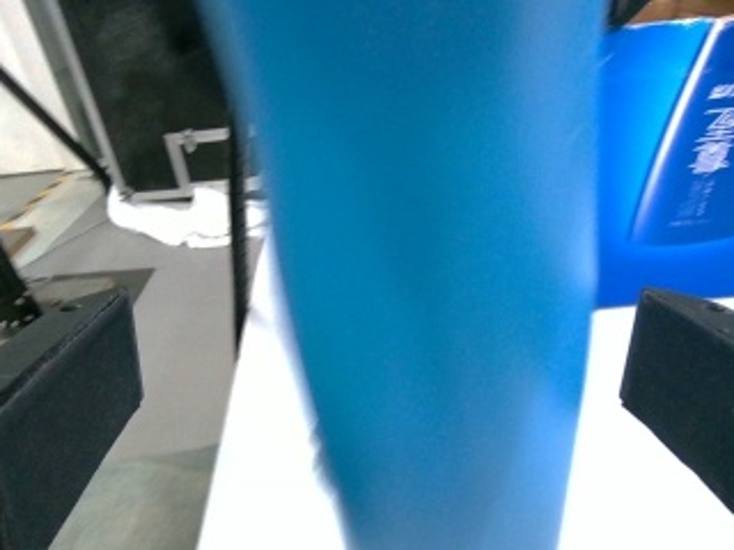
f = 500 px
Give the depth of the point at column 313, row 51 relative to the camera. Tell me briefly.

About 0.2 feet from the camera.

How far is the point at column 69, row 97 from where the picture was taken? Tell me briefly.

Roughly 7.8 feet from the viewpoint.

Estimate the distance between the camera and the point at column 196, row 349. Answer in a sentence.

It's 4.3 feet away.

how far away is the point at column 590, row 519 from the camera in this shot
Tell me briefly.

0.7 feet.

